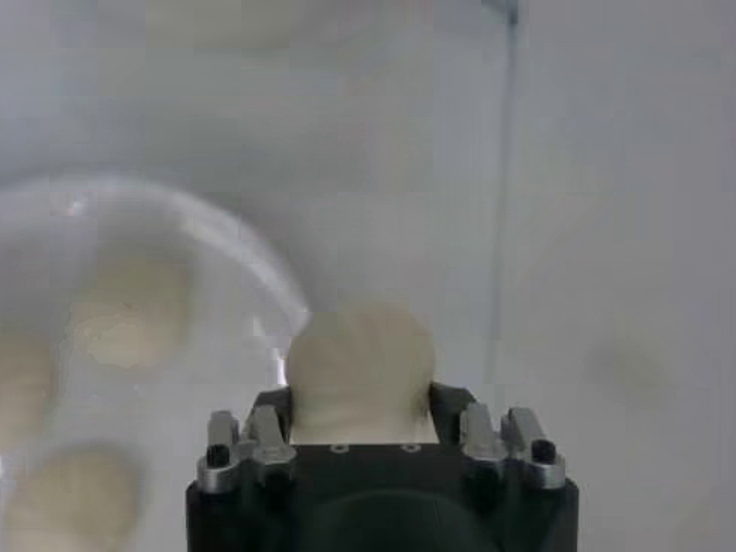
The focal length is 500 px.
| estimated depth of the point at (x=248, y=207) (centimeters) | 40 |
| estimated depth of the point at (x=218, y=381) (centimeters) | 37 |
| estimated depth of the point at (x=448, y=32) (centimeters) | 50 |
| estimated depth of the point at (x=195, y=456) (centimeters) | 36 |
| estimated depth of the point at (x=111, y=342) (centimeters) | 34 |
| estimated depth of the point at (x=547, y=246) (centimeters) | 48 |
